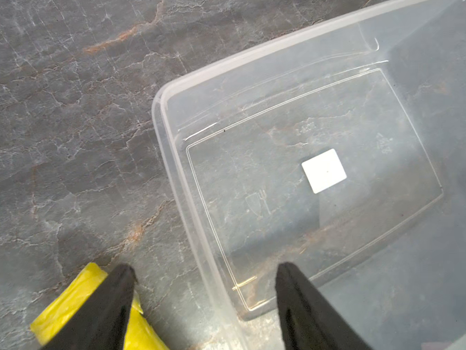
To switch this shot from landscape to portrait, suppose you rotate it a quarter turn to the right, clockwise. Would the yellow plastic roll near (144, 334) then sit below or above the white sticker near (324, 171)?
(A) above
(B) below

A

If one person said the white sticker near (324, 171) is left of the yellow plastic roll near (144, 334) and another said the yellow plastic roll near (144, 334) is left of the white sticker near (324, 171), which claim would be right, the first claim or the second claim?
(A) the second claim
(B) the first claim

A

